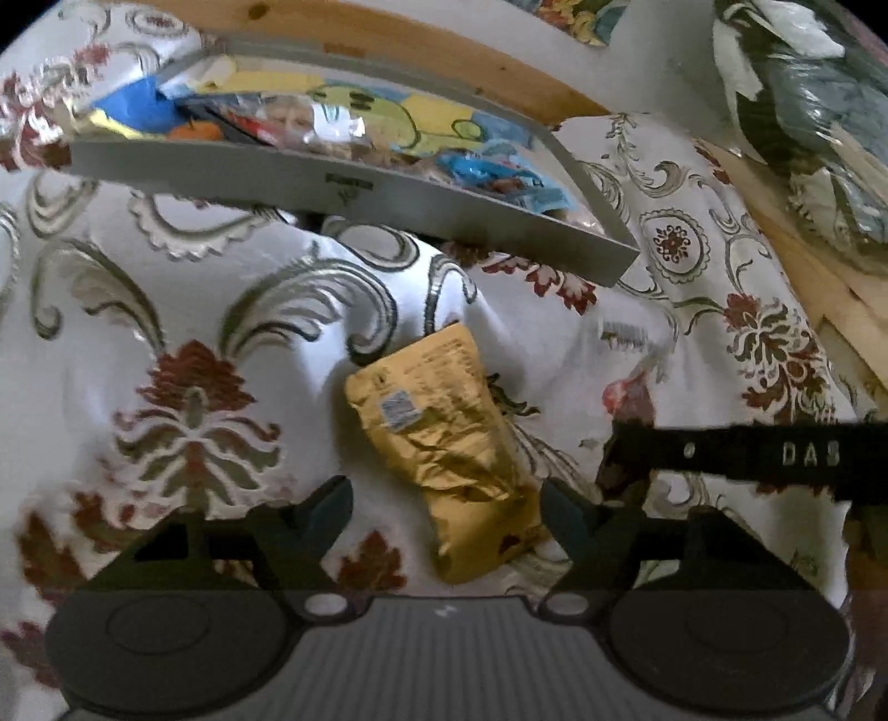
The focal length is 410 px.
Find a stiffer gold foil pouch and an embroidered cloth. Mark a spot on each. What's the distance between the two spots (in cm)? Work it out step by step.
Stiffer gold foil pouch: at (444, 444), depth ≈ 16.3 cm
Embroidered cloth: at (167, 311), depth ≈ 12.0 cm
Offset in the image plane ≈ 11.0 cm
Depth offset = 16.3 - 12.0 = 4.3 cm
Total distance = √(offset in the image plane² + depth offset²) = √(11.0² + 4.3²) = 11.8 cm
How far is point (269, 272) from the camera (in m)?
0.124
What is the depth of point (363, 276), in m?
0.141
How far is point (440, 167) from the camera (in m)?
0.198
